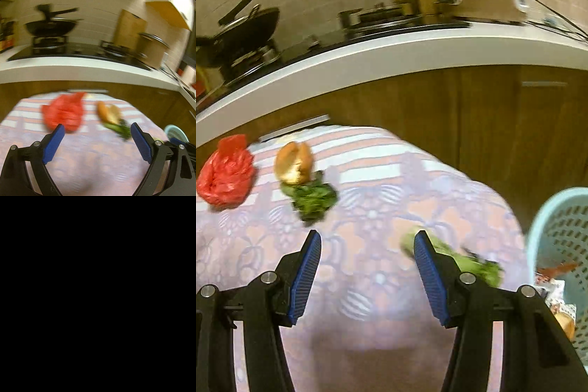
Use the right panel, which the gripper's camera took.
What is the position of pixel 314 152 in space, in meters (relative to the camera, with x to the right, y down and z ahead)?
(-0.107, -0.060, 0.284)

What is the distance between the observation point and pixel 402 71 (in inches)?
11.09

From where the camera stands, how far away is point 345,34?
399 mm

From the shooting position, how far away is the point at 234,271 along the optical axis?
0.19 meters

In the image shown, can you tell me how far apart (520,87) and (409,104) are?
0.23 meters

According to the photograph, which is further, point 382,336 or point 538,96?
point 538,96

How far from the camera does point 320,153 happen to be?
281 millimetres

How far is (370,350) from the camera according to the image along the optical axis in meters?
0.14

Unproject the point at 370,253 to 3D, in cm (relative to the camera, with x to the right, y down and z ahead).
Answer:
(-1.8, 5.2, 18.6)

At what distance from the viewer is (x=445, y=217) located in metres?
0.20

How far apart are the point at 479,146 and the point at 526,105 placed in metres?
0.14

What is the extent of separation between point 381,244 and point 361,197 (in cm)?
5.9

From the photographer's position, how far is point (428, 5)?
16.43 inches

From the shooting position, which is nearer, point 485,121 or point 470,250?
point 470,250

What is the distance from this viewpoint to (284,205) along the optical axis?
0.786ft

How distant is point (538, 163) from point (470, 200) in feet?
1.46

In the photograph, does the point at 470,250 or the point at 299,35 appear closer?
the point at 470,250

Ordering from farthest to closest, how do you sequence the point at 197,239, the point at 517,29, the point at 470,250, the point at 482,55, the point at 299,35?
the point at 299,35, the point at 517,29, the point at 482,55, the point at 197,239, the point at 470,250

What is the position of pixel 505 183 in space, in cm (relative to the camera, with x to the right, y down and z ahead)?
(31.1, -3.1, 53.4)

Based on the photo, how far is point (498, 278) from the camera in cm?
13.9

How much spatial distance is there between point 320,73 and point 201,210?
0.30m

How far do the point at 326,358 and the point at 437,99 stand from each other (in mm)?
383

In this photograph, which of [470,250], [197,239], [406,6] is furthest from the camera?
[406,6]
